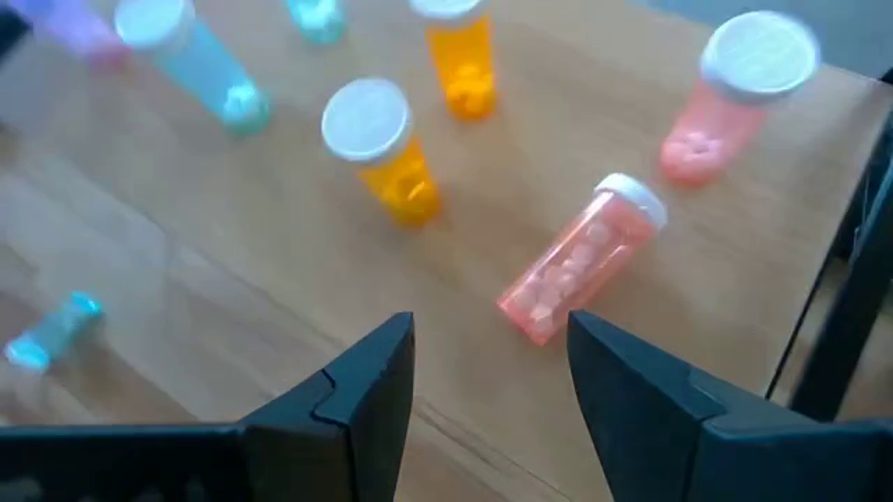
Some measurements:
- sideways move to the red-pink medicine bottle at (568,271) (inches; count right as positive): 1.2
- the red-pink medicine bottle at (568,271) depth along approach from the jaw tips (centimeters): 5.5
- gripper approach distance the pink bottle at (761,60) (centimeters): 3.4
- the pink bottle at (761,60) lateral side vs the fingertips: right
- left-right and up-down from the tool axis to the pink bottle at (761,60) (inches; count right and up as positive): (2.8, 2.4)
